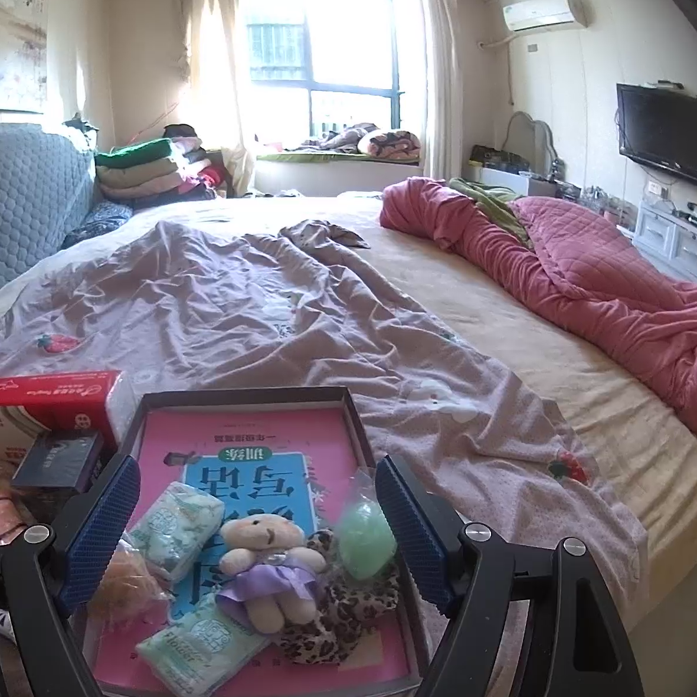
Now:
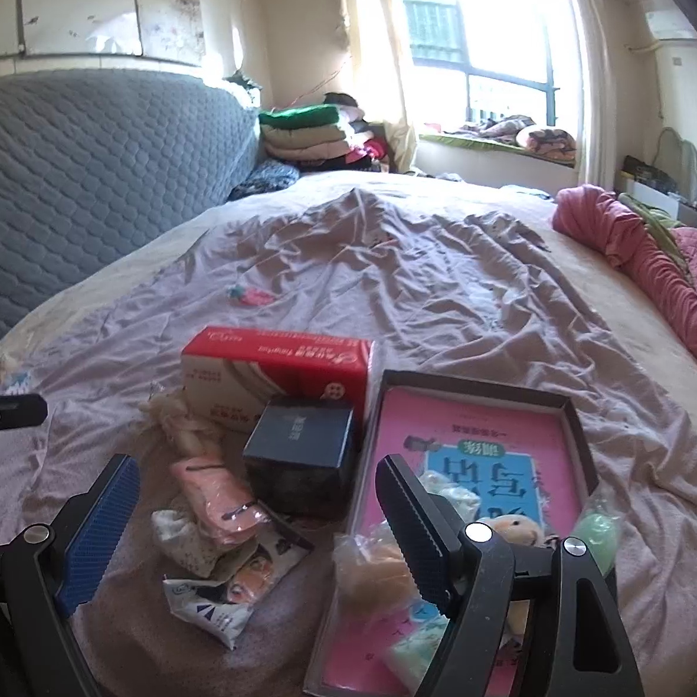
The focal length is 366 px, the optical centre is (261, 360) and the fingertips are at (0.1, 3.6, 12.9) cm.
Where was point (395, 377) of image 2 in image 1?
[155, 399]
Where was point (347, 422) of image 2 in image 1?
[89, 447]
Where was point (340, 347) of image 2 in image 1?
[91, 381]
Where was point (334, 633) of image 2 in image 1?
[96, 636]
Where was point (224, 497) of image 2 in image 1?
[1, 522]
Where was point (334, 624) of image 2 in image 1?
[94, 628]
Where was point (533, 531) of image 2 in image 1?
[269, 529]
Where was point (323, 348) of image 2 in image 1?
[75, 384]
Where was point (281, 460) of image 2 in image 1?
[35, 486]
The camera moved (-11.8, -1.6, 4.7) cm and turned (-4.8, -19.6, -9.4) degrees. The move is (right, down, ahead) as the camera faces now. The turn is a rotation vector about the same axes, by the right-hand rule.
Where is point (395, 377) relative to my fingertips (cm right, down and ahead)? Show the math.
Same point in image 1: (155, 399)
Lens distortion: too large to triangulate
Depth by eye ~ 35.3 cm
Right of the camera ~ 13.6 cm
Down from the camera ~ 1.7 cm
Offset = (right, down, depth) - fingertips = (13.6, 1.7, 35.3) - (0.1, 3.6, 12.9) = (13.5, -1.9, 22.4) cm
Between the fingers? no
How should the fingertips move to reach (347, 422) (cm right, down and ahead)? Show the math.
Same point in image 1: (89, 447)
Lens distortion: too large to triangulate
Depth by eye ~ 27.4 cm
Right of the camera ~ 6.7 cm
Down from the camera ~ 4.7 cm
Offset = (right, down, depth) - fingertips = (6.7, 4.7, 27.4) - (0.1, 3.6, 12.9) = (6.6, 1.1, 14.5) cm
Between the fingers? no
